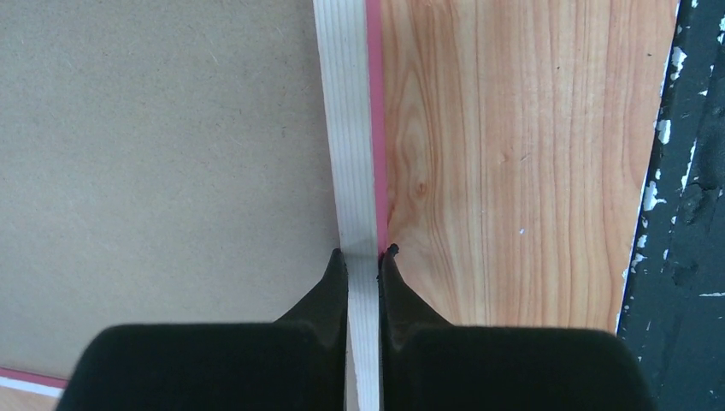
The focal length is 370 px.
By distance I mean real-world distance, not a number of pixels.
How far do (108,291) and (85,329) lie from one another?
5.1cm

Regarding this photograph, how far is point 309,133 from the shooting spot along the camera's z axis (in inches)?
5.21

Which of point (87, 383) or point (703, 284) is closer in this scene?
point (87, 383)

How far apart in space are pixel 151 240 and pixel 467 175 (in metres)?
0.15

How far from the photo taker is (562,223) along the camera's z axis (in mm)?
134

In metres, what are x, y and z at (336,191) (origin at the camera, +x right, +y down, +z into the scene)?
(-0.011, -0.006, 0.130)

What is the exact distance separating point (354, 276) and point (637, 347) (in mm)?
134

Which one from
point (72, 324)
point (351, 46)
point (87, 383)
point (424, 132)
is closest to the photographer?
point (87, 383)

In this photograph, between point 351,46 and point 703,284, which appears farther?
point 703,284

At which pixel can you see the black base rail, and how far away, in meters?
(684, 214), 0.124 meters

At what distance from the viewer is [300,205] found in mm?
149

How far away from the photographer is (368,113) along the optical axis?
0.12m

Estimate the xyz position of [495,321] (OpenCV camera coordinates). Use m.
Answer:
(0.057, 0.050, 0.166)

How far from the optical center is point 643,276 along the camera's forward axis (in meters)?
0.14

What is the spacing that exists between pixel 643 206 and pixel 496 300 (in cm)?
6.6

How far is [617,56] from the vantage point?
4.08 inches

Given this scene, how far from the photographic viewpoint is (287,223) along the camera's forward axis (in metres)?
0.15

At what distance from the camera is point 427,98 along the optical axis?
0.12 m
